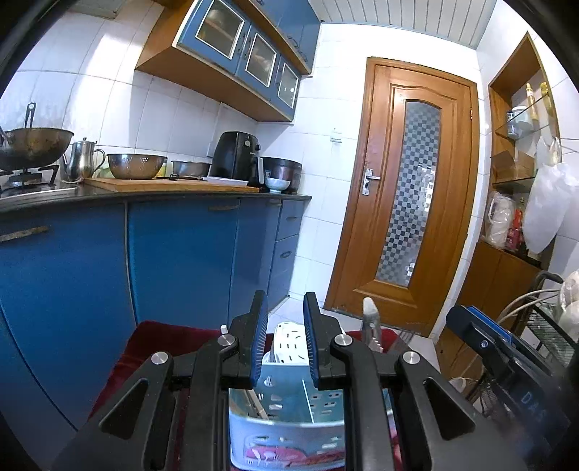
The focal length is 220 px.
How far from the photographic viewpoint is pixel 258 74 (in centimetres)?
94.5

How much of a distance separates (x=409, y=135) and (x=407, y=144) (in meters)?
0.065

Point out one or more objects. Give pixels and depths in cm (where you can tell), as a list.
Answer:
- wooden door [409, 196]: 128.3 cm
- wok [32, 147]
- pale blue perforated utensil caddy [286, 409]: 18.1 cm
- knife [372, 326]: 18.1 cm
- air fryer [235, 158]: 103.5 cm

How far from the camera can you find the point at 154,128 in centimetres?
83.0

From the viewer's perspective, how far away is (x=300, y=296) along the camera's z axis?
1698 millimetres

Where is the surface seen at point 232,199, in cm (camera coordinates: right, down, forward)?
(-20.4, -15.5, 78.4)

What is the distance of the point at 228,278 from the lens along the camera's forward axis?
0.892m

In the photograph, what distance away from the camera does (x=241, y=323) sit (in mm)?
92

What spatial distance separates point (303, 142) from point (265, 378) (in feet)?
5.128

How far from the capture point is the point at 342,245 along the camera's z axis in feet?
4.929

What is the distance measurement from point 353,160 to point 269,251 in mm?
826

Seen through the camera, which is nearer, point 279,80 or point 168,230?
point 168,230

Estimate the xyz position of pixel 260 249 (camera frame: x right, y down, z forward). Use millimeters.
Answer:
(-141, 38, 1097)

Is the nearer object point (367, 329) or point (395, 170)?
point (367, 329)

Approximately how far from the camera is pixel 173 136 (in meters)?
0.955

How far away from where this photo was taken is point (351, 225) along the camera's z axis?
4.785 feet

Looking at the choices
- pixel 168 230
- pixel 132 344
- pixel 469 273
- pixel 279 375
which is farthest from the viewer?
pixel 469 273

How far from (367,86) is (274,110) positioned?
2.286ft
